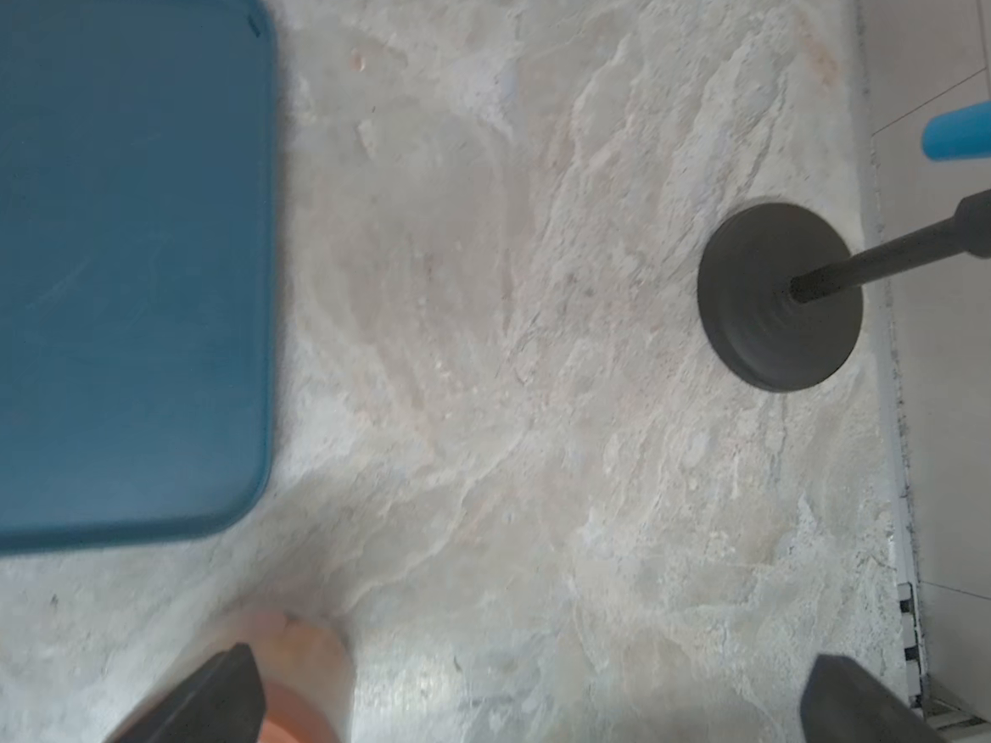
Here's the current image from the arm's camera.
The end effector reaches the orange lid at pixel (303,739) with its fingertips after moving 8.0 centimetres left, 11.3 centimetres down and 5.9 centimetres forward.
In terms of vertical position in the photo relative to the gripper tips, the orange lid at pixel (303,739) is further down.
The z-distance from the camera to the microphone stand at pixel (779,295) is 35.9 centimetres.
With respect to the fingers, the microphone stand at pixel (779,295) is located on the right.
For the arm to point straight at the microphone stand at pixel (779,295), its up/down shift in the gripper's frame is 4.2 centimetres down.
